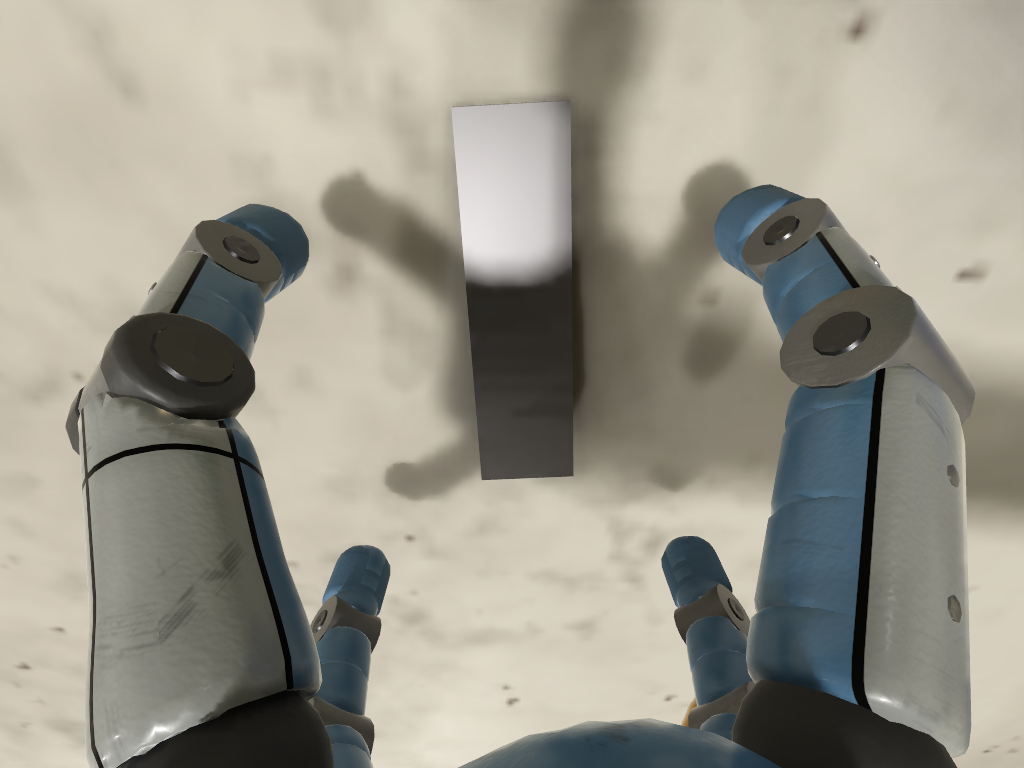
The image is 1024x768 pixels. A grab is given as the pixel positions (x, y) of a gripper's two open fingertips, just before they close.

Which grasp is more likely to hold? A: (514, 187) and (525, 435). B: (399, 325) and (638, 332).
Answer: B

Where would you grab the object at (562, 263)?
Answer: [[431, 318], [607, 309]]

